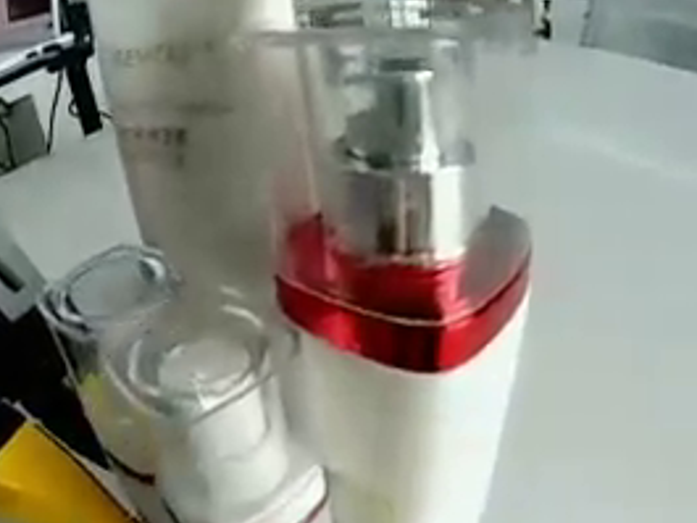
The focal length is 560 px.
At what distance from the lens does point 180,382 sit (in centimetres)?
7.7

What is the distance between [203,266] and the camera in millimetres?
113

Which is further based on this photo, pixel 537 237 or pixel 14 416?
pixel 537 237

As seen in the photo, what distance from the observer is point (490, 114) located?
22.30 inches

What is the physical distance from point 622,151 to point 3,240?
50.2 cm

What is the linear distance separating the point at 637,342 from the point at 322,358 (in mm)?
226

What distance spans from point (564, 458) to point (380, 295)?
6.34 inches

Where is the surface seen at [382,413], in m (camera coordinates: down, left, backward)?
(0.024, -0.006, -0.087)

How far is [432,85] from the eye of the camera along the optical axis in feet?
0.233

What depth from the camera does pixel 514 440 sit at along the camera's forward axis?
0.686 feet

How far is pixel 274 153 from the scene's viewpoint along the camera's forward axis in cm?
9.4

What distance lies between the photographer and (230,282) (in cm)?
11.0

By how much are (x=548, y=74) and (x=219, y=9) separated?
0.756m

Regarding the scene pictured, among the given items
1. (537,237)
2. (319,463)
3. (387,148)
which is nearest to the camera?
(387,148)

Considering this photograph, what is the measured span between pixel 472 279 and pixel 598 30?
48.11 inches

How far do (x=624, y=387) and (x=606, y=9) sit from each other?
1.116 m

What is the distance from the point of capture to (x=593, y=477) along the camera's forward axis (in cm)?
19.0

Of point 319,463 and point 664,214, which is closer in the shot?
point 319,463

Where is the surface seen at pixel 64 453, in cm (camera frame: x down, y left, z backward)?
(4.8, 7.2, -12.2)

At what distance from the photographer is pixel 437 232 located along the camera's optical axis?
0.078 metres

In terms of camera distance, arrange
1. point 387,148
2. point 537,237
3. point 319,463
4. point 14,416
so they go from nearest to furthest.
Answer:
point 387,148
point 319,463
point 14,416
point 537,237

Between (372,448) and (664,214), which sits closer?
(372,448)

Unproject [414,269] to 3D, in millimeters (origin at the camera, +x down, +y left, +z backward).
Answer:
(1, -9, -79)
